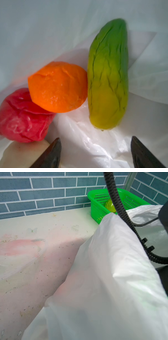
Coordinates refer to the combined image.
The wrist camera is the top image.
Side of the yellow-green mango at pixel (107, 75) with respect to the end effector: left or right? right
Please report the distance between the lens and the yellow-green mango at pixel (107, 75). ~96 millimetres
